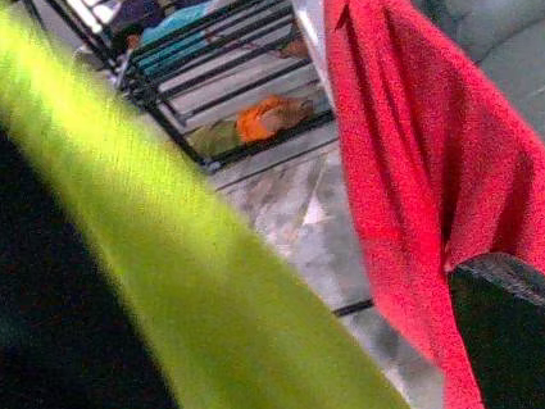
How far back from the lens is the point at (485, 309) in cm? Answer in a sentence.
From the look of it, the point at (485, 309) is 8.9 cm from the camera.
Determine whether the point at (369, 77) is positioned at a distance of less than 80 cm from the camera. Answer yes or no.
Yes.
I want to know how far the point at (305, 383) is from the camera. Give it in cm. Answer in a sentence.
Seen from the camera, the point at (305, 383) lies at a depth of 8.6 cm.
